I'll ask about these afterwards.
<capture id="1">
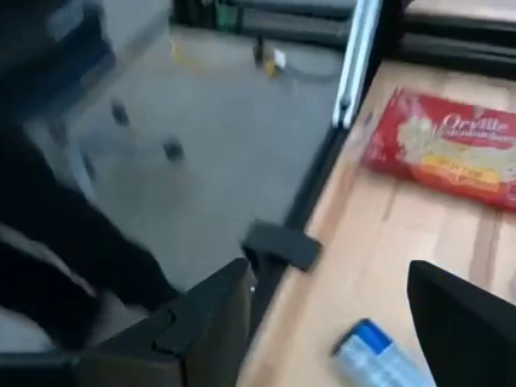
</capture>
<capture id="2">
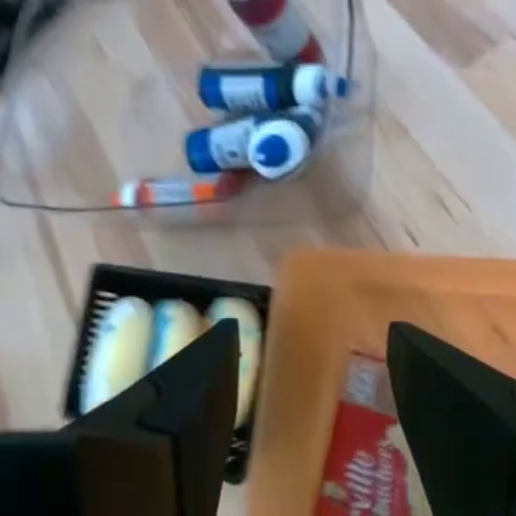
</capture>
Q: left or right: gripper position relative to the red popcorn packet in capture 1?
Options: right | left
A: left
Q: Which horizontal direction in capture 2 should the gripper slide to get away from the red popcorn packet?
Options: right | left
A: left
